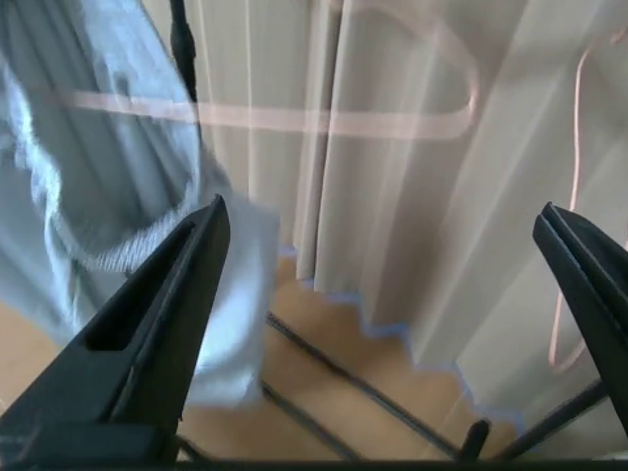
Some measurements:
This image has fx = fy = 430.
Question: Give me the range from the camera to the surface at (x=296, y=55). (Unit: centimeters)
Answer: roughly 76.7 centimeters

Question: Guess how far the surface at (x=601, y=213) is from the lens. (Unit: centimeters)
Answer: roughly 61.2 centimeters

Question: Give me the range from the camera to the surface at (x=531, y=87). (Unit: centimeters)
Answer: roughly 58.6 centimeters

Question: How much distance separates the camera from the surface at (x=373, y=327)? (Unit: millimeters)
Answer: roughly 1181 millimeters

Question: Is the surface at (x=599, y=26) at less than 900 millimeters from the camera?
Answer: yep

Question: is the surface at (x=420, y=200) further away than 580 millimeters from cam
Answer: yep

